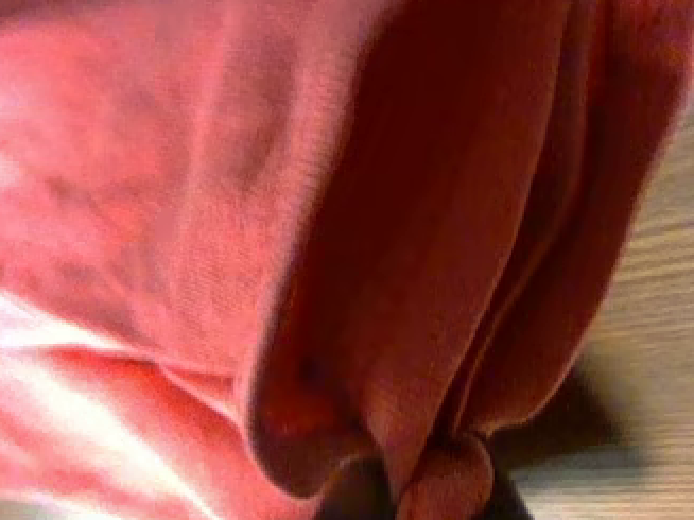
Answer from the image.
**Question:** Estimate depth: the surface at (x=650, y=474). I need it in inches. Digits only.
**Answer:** 5.9

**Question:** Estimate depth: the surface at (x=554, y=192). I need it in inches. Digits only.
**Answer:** 4.8

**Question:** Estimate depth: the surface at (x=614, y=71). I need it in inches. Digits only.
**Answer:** 4.6

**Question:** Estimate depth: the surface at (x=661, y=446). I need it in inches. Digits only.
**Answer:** 5.7

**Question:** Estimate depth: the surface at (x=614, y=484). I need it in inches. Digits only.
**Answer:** 6.2

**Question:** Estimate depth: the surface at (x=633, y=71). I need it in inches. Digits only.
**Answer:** 4.5

